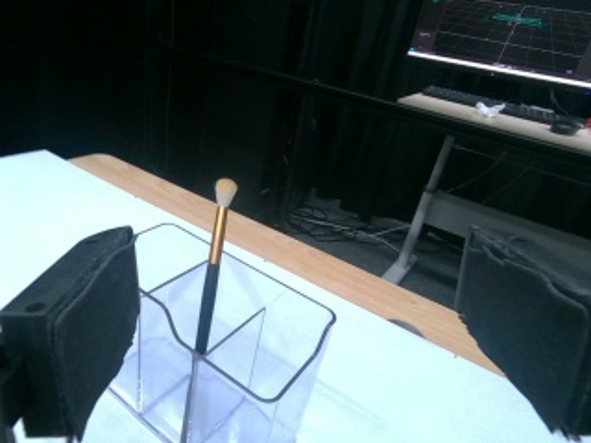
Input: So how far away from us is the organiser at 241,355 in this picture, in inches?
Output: Estimated at 9.1 inches.
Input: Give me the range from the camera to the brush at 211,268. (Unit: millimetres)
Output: Depth: 237 millimetres.
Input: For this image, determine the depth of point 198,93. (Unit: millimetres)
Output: About 1574 millimetres.
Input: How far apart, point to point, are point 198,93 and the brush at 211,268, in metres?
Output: They're about 1.481 metres apart.
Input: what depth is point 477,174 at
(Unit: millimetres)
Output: Depth: 1740 millimetres.
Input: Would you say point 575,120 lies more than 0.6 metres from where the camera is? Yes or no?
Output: Yes.
